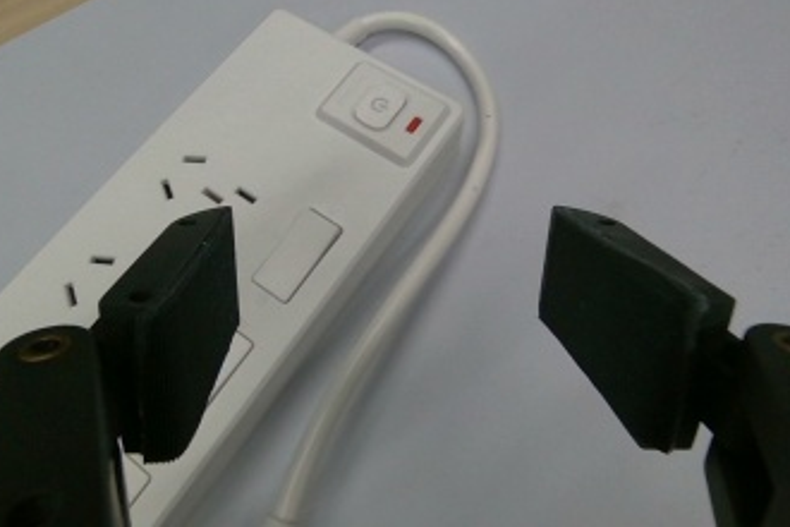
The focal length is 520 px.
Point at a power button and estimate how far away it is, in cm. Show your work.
Position in the image: (379, 106)
Endpoints: (362, 123), (396, 89)
Size in pixels = √((396 - 362)² + (123 - 89)²) = 48 px
True size ≈ 1.7 cm
Depth = focal length × true size / size in pixels = 520 × 1.7 / 48 = 18.4 cm
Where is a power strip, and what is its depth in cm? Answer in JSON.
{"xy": [310, 140], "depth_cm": 17.5}
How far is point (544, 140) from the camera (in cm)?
19.8
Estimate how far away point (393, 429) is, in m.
0.163
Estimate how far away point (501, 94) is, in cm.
20.7
